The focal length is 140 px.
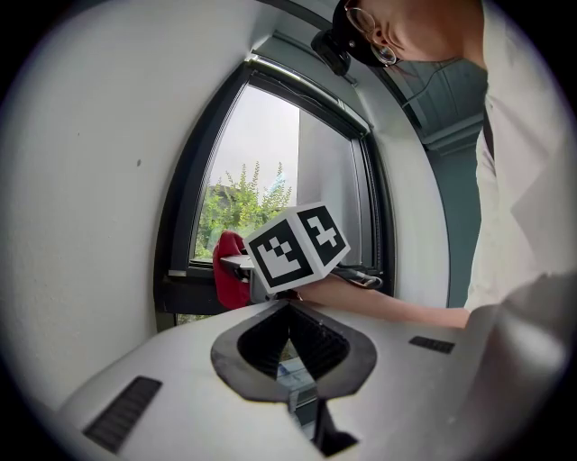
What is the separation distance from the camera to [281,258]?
117 mm

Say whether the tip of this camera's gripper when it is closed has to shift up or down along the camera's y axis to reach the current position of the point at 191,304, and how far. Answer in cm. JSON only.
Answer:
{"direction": "down", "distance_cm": 8.5}

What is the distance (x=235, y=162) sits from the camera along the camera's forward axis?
0.38m

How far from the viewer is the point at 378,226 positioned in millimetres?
535

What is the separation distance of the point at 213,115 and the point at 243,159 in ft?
0.54

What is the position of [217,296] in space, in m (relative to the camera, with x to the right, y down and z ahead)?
(-0.133, 0.126, 0.232)

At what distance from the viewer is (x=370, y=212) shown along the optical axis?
1.857ft

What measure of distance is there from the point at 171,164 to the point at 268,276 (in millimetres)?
229

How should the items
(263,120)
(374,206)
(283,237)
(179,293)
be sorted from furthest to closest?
(374,206) → (263,120) → (179,293) → (283,237)

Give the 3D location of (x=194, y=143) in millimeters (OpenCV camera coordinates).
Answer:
(-187, -179, 215)

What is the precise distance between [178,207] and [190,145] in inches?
4.95

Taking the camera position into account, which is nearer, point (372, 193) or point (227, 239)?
point (227, 239)

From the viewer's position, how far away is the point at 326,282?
137 mm

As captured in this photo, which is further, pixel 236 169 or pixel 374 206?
pixel 374 206

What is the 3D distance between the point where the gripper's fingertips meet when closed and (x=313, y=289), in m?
0.04

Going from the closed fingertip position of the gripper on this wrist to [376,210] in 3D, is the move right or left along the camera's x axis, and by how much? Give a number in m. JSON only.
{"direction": "right", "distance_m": 0.400}

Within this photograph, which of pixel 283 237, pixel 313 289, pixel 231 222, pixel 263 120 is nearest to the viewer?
pixel 283 237

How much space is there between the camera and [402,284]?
0.45m

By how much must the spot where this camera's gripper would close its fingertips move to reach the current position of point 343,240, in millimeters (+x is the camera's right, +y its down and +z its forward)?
(52, -43, 29)

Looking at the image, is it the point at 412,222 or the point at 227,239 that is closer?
the point at 227,239

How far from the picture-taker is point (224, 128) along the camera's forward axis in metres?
0.33

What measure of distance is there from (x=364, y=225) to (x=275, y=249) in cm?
59.8

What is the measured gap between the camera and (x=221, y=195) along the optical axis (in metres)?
0.35

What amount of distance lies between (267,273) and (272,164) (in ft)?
1.43

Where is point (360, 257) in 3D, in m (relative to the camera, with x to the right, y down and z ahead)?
(0.342, 0.123, 0.581)

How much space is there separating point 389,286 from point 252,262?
24.56 inches

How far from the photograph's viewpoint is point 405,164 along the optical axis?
48.0 cm
